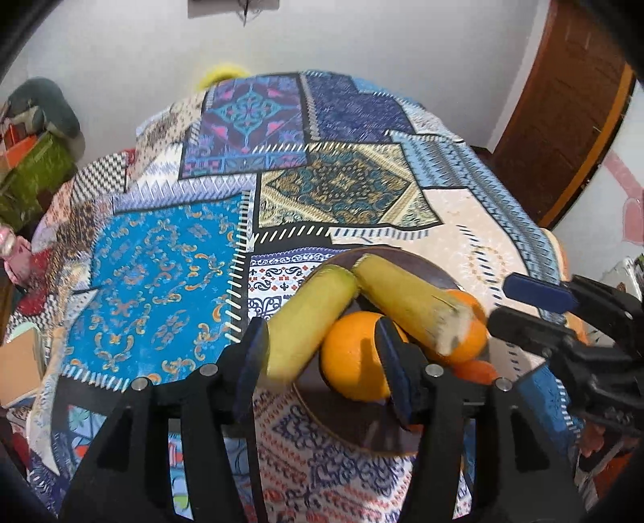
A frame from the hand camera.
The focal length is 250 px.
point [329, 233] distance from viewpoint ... 26.8 cm.
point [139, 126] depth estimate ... 43.4 cm.
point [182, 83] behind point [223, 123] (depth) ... 46.6 cm.
